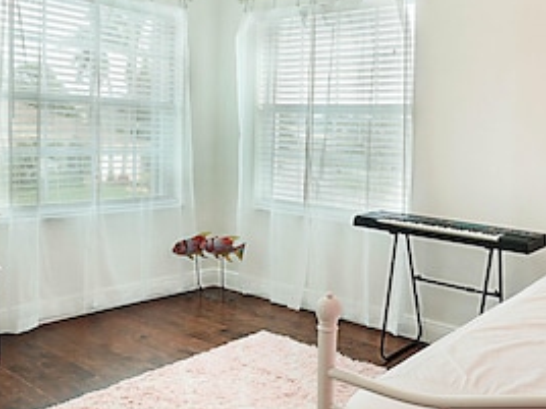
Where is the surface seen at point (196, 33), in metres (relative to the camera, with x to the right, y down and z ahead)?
(-0.57, -1.34, 4.58)

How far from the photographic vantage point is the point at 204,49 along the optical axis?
4.65 meters

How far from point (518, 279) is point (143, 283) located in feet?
8.55

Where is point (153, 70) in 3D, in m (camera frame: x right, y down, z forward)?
(-0.83, -0.98, 4.30)

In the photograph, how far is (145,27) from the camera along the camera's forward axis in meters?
4.21

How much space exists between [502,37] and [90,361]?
9.37 ft

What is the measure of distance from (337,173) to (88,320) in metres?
1.87

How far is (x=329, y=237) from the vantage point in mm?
4103

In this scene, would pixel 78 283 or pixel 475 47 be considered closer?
pixel 475 47

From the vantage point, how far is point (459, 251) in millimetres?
3476

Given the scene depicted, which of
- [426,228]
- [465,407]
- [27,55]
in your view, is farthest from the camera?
[27,55]

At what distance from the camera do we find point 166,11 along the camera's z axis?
14.1 ft

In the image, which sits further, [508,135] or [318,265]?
[318,265]

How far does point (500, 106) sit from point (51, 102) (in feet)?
8.90

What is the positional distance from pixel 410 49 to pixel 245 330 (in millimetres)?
2034

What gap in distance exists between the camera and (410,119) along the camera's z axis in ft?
11.7

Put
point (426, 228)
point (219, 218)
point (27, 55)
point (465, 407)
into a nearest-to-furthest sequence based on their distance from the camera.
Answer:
point (465, 407) < point (426, 228) < point (27, 55) < point (219, 218)

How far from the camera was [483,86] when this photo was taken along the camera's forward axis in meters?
3.25

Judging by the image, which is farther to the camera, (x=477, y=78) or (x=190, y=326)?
(x=190, y=326)

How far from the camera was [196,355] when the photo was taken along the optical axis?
345cm

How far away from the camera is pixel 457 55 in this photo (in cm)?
334

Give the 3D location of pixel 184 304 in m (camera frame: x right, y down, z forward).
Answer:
(-0.61, 0.69, 4.45)

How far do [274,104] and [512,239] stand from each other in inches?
82.7
